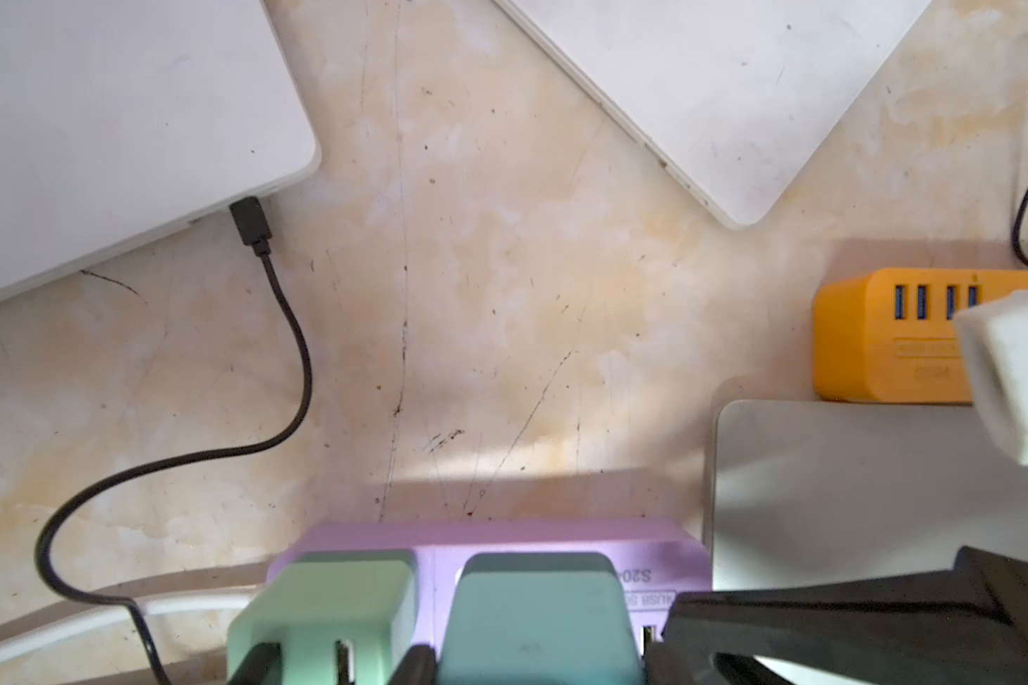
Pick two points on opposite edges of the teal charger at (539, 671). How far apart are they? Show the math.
Actual span ≈ 3.8 cm
Edge pixels: (438, 671), (643, 671)
Span in pixels = 643 − 438 = 205 px
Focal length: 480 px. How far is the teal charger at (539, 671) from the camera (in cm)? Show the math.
Distance = focal length × actual span / span in pixels = 480 × 3.8 / 205 = 8.9 cm
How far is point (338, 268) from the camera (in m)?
0.191
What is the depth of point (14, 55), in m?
0.165
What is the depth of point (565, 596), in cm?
10.9
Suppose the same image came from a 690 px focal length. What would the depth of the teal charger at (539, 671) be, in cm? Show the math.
Distance = focal length × actual span / span in pixels = 690 × 3.8 / 205 = 12.8 cm
